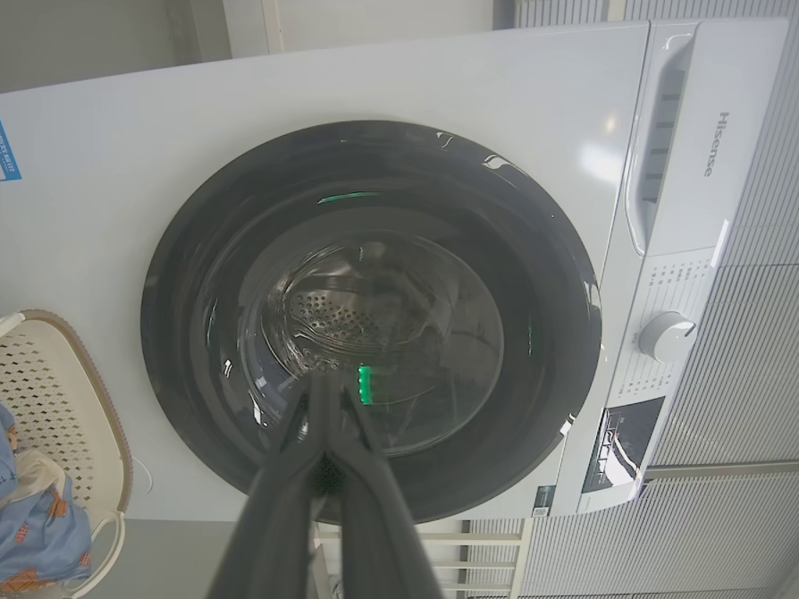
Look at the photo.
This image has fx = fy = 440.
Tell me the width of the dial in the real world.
47 mm

